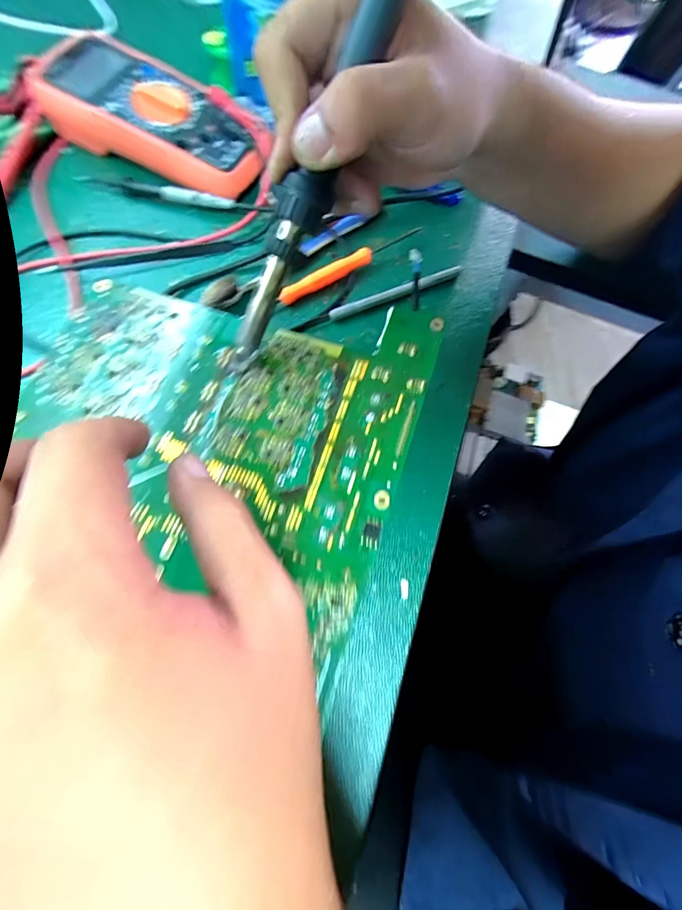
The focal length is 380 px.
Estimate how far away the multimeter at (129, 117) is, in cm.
29.2
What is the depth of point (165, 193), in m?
0.292
